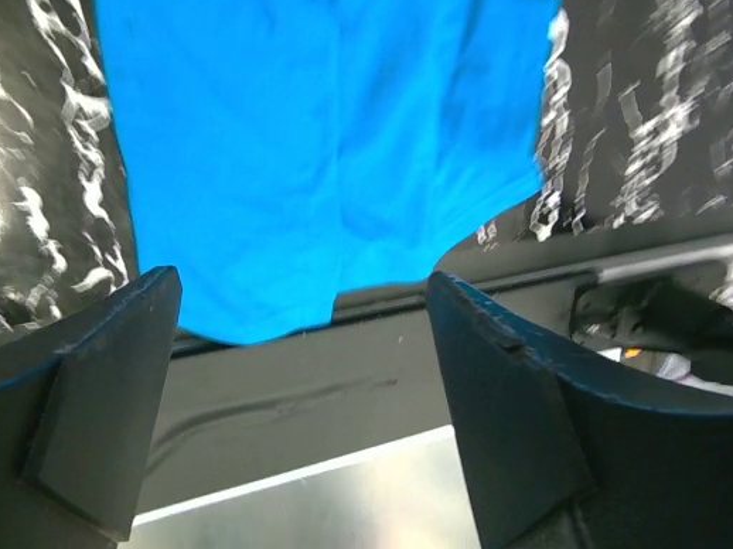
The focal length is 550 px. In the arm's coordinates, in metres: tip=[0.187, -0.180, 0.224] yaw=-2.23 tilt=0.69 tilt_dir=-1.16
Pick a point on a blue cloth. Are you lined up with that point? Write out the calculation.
Blue cloth: at (326, 45)
Going straight down, the gripper lands at: (181, 160)
Offset right in the picture ≈ 0.094 m
Offset up in the picture ≈ 0.069 m
Picture right, in the arm's axes = (cos(yaw), sin(yaw)) = (cos(-2.23), sin(-2.23)) = (-0.612, -0.790)
Picture up, in the arm's axes = (-sin(yaw), cos(yaw)) = (0.790, -0.612)
Move = offset right × picture right + offset up × picture up = 0.094 × (-0.612, -0.790) + 0.069 × (0.790, -0.612) = (-0.003, -0.116) m
New position = tip + move = (0.187, -0.180) + (-0.003, -0.116) = (0.184, -0.296) m
Distance to move = √((-0.003)² + (-0.116)²) = 0.116 m
Lined up (within 0.02 m)? 0.116 ≥ 0.02, so no
